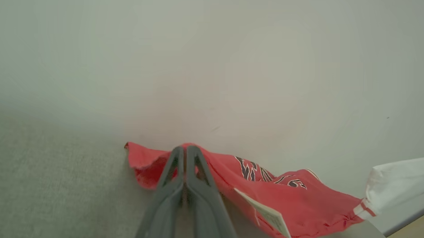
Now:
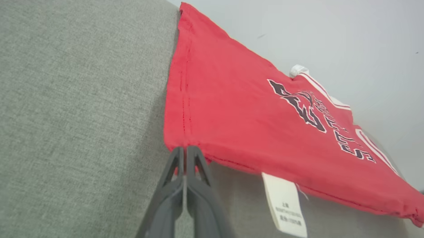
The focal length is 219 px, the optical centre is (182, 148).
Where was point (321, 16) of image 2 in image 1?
[280, 111]
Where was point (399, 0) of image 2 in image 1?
[360, 91]
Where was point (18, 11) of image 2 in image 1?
out of view
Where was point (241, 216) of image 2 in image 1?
out of view
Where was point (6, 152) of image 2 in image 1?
out of view
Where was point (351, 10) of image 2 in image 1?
[312, 103]
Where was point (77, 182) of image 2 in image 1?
out of view
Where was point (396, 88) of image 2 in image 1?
[358, 170]
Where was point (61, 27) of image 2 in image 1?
out of view
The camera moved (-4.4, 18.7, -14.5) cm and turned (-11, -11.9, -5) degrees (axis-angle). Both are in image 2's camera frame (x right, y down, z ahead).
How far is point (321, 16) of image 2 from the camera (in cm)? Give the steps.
Match in image 1: (280, 111)
Lens distortion: too large to triangulate
Depth by eye ≈ 50.8 cm
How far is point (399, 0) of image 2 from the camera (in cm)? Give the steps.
Match in image 1: (360, 91)
Lens distortion: too large to triangulate
Depth by eye ≈ 46.6 cm
